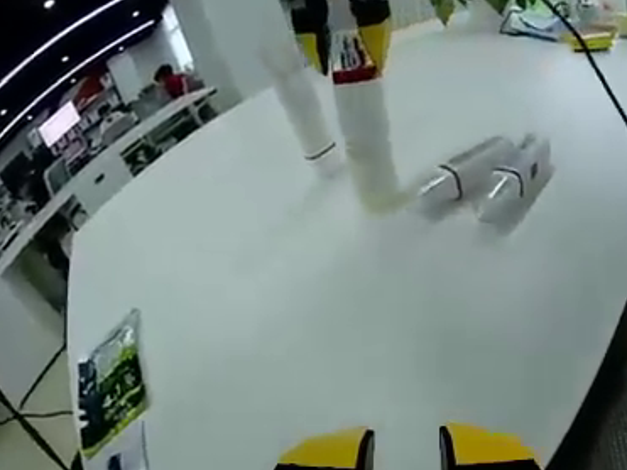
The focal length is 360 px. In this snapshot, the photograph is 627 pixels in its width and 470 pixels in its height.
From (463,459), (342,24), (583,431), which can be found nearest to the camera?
(463,459)

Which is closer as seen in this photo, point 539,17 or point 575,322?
point 575,322

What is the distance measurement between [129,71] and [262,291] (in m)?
6.63

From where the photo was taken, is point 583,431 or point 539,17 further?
point 539,17

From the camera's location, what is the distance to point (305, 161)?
20.08 inches

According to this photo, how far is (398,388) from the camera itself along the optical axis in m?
0.20

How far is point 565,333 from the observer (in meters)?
0.17

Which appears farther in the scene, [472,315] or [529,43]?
[529,43]

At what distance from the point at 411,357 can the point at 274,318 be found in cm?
12.3

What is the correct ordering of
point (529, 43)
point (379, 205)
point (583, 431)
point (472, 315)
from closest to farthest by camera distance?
1. point (583, 431)
2. point (472, 315)
3. point (379, 205)
4. point (529, 43)

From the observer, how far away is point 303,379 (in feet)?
0.76

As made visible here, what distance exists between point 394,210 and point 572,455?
25.9 cm

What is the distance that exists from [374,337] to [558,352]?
121mm

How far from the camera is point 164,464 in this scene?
220 mm

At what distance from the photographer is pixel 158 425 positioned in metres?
0.25

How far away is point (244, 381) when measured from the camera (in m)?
0.25

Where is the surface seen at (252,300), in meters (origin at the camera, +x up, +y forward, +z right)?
(-0.057, 0.318, -0.056)

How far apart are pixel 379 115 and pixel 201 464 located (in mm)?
306

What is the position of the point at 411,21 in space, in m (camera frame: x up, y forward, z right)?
(1.761, 2.459, 0.679)

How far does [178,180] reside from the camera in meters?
0.73

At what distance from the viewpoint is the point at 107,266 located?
0.56m

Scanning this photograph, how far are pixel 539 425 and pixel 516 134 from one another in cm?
33.7

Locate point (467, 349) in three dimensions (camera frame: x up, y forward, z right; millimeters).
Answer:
(-70, 195, 92)
